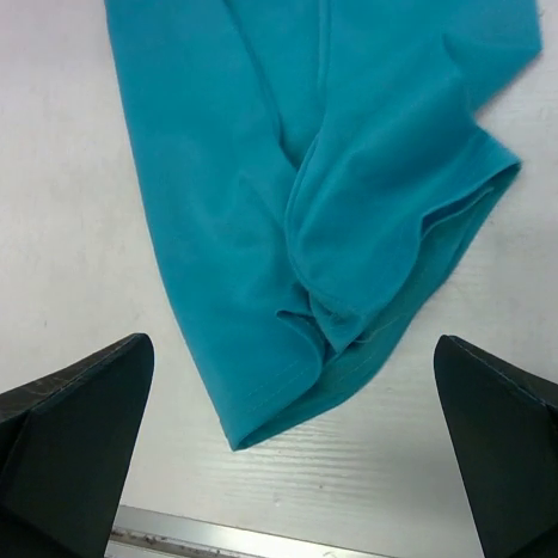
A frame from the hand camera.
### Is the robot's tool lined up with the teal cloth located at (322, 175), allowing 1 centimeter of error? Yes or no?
No

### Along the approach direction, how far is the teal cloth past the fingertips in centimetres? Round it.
11 centimeters

